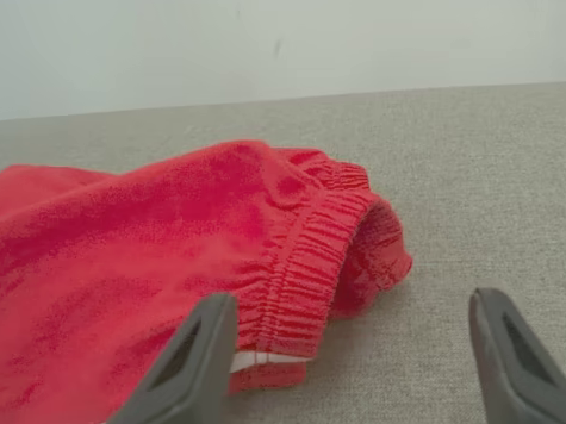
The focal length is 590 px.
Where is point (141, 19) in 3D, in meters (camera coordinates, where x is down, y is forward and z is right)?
(-0.193, 0.657, -0.140)

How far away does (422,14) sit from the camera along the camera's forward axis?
59.9 centimetres

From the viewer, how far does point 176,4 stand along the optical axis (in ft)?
2.11

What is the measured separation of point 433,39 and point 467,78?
0.05 metres

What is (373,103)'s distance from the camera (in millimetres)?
416

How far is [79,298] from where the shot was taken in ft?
0.63

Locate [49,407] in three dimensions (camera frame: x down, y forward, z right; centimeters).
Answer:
(6.1, 18.6, -7.1)

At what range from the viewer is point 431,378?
0.19 m

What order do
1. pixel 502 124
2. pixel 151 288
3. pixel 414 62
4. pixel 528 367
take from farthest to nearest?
pixel 414 62 > pixel 502 124 > pixel 151 288 > pixel 528 367

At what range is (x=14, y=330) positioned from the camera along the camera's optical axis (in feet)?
0.63

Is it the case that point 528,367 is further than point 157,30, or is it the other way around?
point 157,30

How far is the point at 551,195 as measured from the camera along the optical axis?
0.27 metres

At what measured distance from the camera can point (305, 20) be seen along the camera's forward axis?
0.62 m

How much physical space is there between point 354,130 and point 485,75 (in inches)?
11.97

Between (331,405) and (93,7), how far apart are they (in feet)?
1.91

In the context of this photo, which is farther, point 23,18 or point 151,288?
point 23,18

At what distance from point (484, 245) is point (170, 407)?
0.19 meters

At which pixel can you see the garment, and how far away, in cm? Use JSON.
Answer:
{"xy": [4, 322], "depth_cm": 19.5}
